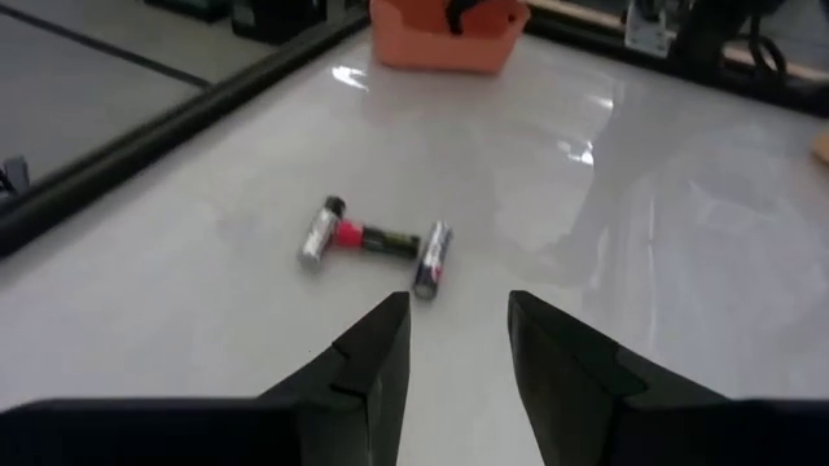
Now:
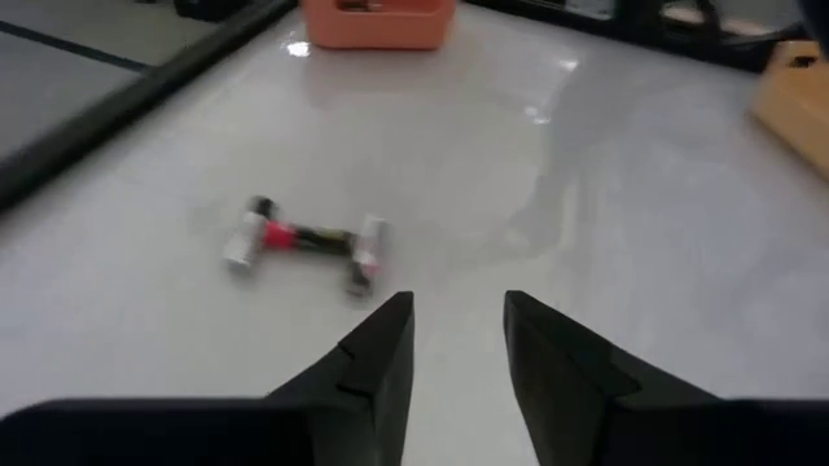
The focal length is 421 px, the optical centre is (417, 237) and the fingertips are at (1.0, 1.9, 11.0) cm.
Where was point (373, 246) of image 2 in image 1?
[439, 250]
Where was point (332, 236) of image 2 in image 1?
[399, 237]
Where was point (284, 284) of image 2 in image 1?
[350, 281]
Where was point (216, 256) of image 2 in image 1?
[288, 250]
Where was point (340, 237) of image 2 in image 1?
[407, 239]
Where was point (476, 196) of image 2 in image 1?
[532, 213]
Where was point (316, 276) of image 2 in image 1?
[382, 275]
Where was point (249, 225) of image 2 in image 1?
[323, 223]
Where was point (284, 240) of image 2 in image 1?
[352, 238]
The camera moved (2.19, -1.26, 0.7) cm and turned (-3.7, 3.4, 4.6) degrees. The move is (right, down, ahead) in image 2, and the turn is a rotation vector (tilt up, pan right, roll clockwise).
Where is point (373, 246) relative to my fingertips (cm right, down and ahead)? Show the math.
Same point in image 1: (439, 250)
Lens distortion: small
Corrected for the turn = (439, 250) rotated by (3.7, -3.4, -4.6) degrees = (414, 222)
Shift in x = 414 − 373 = 41 px
Pixels from centre = 414 − 417 = -3 px
Depth = (focal length × move right − pixels from centre × move ahead) ÷ shift = (421 × 2.19 − (-3) × 0.7) ÷ 41 = (921.99 − (-2.1)) ÷ 41 = 924.09 ÷ 41 = 22.5 cm
Right of the camera = (x − centre x) × depth ÷ focal length = (373 − 417) × 22.5 ÷ 421 = -2.4 cm
Down from the camera = (y − centre y) × depth ÷ focal length = (246 − 237) × 22.5 ÷ 421 = 0.5 cm
From the fingertips = (right, down, depth) − fingertips = (-2.4, 0.5, 22.5) − (1.0, 1.9, 11.0) = (-3.4, -1.4, 11.5) cm
If I closed now, would that point be between the fingertips? no
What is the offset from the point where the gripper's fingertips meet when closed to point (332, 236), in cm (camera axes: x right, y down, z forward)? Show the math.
Same point in image 1: (399, 237)
Lens distortion: small
Corrected for the turn = (399, 237) rotated by (3.7, -3.4, -4.6) degrees = (373, 212)
Shift in x = 373 − 332 = 41 px
Pixels from centre = 373 − 417 = -44 px
Depth = (focal length × move right − pixels from centre × move ahead) ÷ shift = (421 × 2.19 − (-44) × 0.7) ÷ 41 = (921.99 − (-30.8)) ÷ 41 = 952.79 ÷ 41 = 23.2 cm
Right of the camera = (x − centre x) × depth ÷ focal length = (332 − 417) × 23.2 ÷ 421 = -4.7 cm
Down from the camera = (y − centre y) × depth ÷ focal length = (236 − 237) × 23.2 ÷ 421 = -0.1 cm
From the fingertips = (right, down, depth) − fingertips = (-4.7, -0.1, 23.2) − (1.0, 1.9, 11.0) = (-5.7, -2.0, 12.2) cm
If I closed now, would that point be between the fingertips? no
